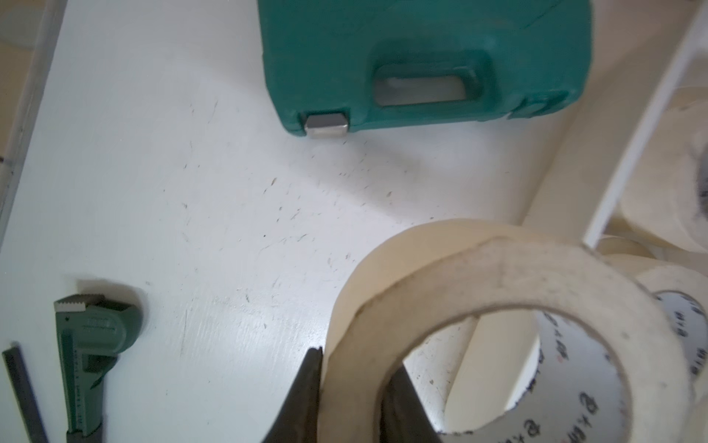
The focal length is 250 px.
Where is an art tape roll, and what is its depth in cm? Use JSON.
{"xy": [610, 386], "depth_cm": 8.2}
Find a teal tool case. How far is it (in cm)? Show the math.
Pixel: (514, 48)
Endpoints: (264, 67), (588, 67)
Size in the image = 588 - 264 = 324 px
Physical size: about 23.5 cm
Distance from the camera = focal length * physical size / size in the image = 250 * 23.5 / 324 = 18.1 cm
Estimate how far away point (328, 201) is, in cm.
23.1
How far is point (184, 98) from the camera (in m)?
0.216
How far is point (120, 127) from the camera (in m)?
0.215
